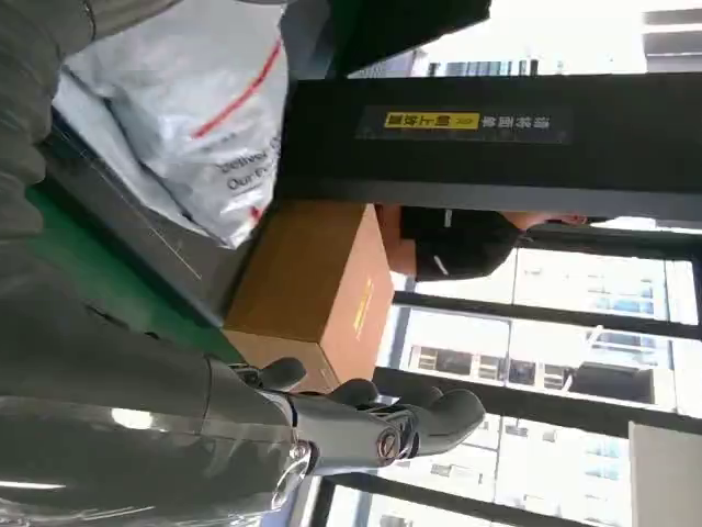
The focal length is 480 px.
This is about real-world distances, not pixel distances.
The direct distance between point (680, 166) and point (363, 158) works out to 11 inches.
The estimated depth of point (406, 127) from the camera is 19 inches.
Point (363, 158) appears at a camera distance of 19 inches.
Out of point (672, 203) and point (385, 159), the one further from the camera is point (385, 159).
From the camera's viewpoint, the closer of point (294, 273) and point (680, 166) is point (680, 166).
The vector from point (655, 82) to point (385, 159) has a length of 10 inches.
Point (655, 82) is at a depth of 17 inches.
Straight-line distance, point (406, 127) to point (672, 203): 10 inches.
